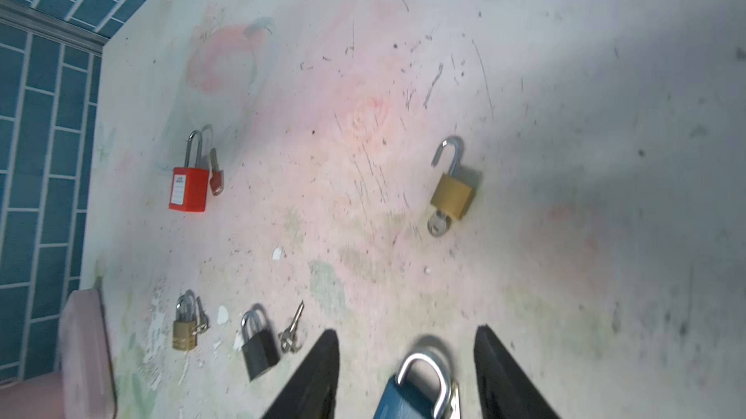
If the blue padlock @ (411, 395) and the red padlock @ (189, 185) swapped places, on which side of the blue padlock @ (411, 395) would the red padlock @ (189, 185) then be in the image, right or left?
=> right
In a left-right flipped copy of this picture, which side would the key @ (437, 224) be on relative to the red padlock @ (189, 185), right or left?
=> left
Would a student be correct in claiming the camera is closer to the key @ (437, 224) than to the red padlock @ (189, 185)?
=> yes
